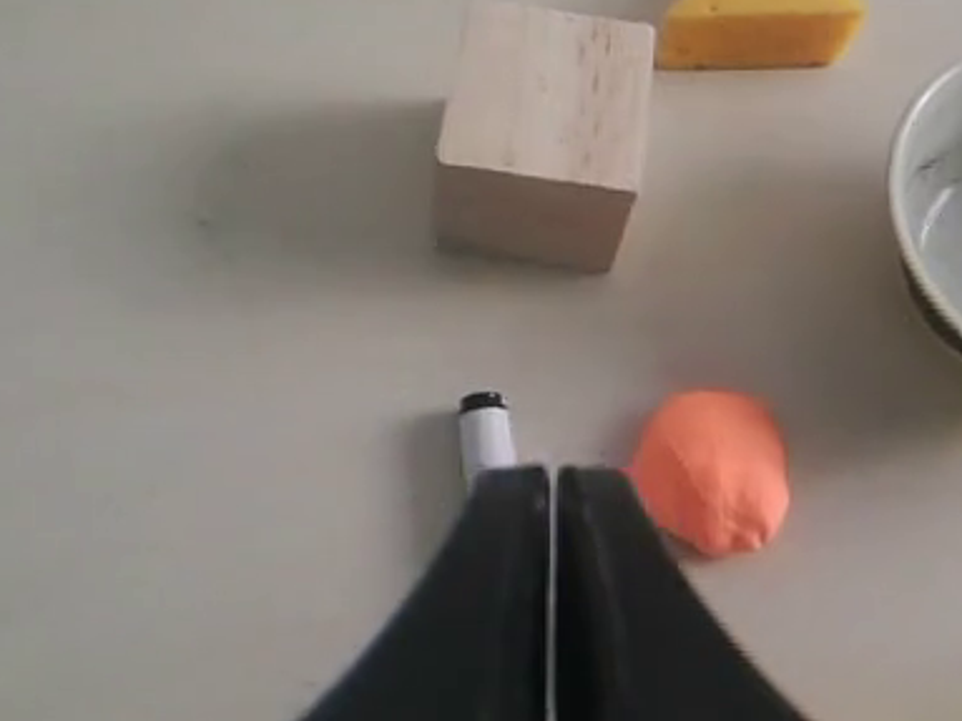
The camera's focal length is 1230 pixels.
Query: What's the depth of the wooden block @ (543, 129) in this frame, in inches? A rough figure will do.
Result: The depth is 15 inches.
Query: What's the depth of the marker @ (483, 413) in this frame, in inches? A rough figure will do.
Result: The depth is 15 inches.
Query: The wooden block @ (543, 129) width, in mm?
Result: Something like 61 millimetres.
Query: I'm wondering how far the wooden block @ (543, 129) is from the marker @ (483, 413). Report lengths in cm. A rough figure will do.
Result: Estimated: 9 centimetres.
